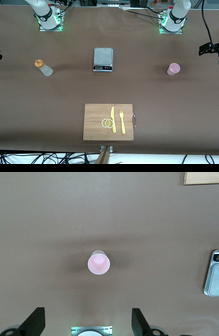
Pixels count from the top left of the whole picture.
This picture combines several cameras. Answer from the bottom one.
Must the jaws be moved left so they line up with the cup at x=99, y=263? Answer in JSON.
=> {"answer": false}
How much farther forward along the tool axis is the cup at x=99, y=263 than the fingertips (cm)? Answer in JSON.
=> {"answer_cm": 38.9}
